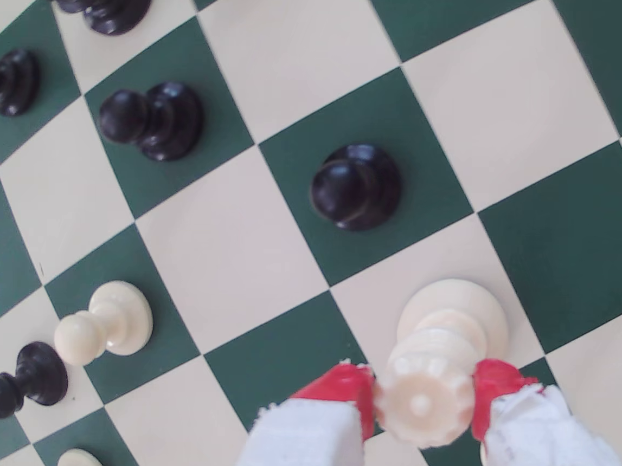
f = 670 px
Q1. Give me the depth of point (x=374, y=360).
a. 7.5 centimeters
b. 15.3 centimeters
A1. b.

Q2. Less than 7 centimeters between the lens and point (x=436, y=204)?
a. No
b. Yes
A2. a.

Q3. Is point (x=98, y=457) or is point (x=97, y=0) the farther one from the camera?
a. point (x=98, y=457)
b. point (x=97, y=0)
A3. a.

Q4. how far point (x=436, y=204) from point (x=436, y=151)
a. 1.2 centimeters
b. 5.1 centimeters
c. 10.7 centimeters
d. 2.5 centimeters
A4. a.

